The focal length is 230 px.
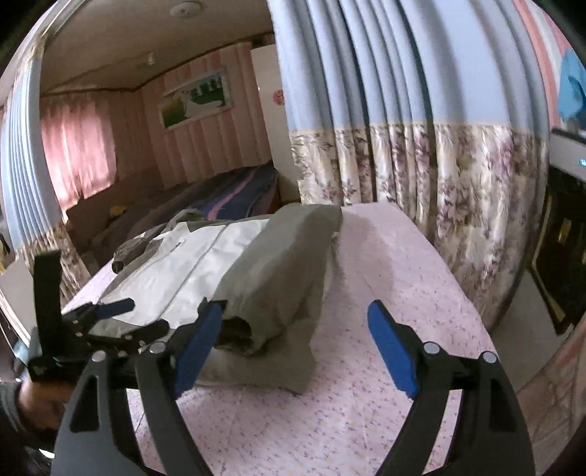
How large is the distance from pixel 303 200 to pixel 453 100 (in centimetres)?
58.6

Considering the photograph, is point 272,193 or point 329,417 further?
point 272,193

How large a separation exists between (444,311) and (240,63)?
363.8 cm

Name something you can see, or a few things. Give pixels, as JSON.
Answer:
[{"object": "folded sleeve", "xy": [278, 264]}]

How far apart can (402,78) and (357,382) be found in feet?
2.26

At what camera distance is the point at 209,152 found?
3.20 meters

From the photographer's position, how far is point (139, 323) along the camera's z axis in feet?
1.09

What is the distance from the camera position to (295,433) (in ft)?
0.53

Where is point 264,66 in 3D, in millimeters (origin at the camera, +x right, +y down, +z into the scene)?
(-353, -2099, 2104)

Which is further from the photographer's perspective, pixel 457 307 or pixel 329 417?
pixel 457 307

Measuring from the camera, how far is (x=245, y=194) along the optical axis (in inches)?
72.04

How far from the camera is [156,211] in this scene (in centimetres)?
203.4

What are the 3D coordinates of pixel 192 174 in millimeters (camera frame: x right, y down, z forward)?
(-1680, -1108, 3389)

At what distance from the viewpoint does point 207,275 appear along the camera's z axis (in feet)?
1.42

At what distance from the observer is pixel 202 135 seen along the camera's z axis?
3.07 m

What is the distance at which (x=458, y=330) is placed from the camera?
214 millimetres

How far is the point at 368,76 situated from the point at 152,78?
4.00 metres

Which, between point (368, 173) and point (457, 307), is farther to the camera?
point (368, 173)
